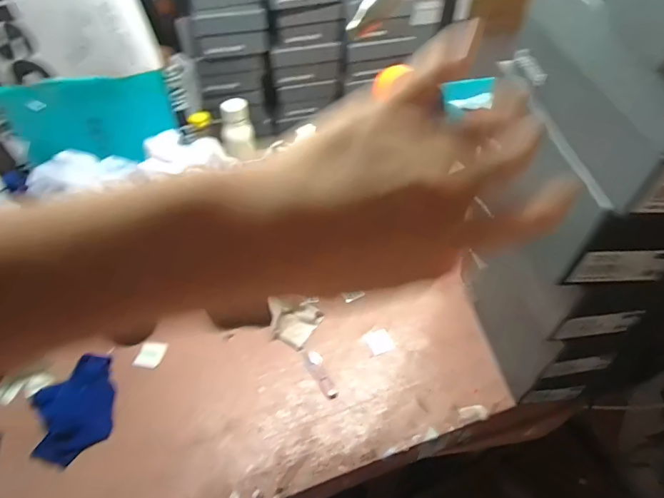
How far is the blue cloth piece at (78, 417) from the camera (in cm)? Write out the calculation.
Opposite edges: (110, 356), (32, 457)
Real size ≈ 21.5 cm
Size in pixels = √((110 - 32)² + (457 - 356)²) = 128 px
Focal length ≈ 410 px
Depth = focal length × real size / size in pixels = 410 × 21.5 / 128 = 68.9 cm
